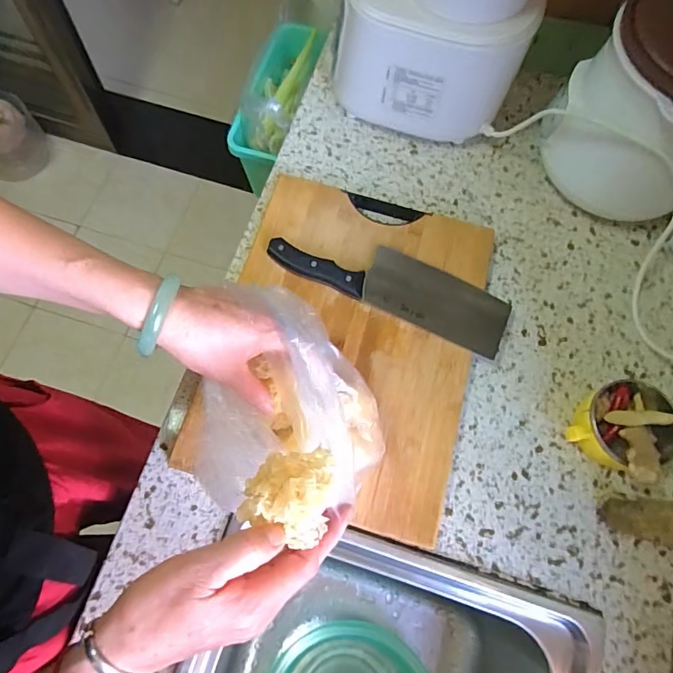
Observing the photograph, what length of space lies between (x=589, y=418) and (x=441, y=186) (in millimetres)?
356

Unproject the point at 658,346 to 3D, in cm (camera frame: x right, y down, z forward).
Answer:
(40.0, 1.3, 60.3)

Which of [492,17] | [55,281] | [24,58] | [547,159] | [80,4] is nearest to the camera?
[55,281]

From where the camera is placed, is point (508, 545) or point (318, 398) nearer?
point (318, 398)

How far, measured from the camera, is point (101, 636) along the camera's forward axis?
24.7 centimetres

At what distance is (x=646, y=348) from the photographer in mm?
600

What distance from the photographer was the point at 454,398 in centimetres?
53.7

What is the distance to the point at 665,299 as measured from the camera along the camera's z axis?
2.070ft

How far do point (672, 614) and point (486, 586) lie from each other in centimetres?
19.4

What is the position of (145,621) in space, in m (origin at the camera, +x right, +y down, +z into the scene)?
(-0.104, 0.154, 0.245)

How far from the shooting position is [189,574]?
0.824 ft

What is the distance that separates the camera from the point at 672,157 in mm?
523

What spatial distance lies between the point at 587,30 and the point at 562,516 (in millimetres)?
694

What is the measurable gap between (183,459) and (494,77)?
1.889 feet

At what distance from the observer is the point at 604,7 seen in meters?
0.77

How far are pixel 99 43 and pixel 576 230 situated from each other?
6.334ft

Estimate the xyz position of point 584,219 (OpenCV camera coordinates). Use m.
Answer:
(0.341, -0.161, 0.666)

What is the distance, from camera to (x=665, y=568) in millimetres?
510

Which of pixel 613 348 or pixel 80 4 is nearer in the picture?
pixel 613 348

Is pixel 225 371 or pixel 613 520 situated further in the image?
pixel 613 520

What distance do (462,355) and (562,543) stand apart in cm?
22.7

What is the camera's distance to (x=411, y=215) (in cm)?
62.9

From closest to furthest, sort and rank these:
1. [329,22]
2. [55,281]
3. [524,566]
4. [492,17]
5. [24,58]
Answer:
[55,281] < [524,566] < [492,17] < [329,22] < [24,58]
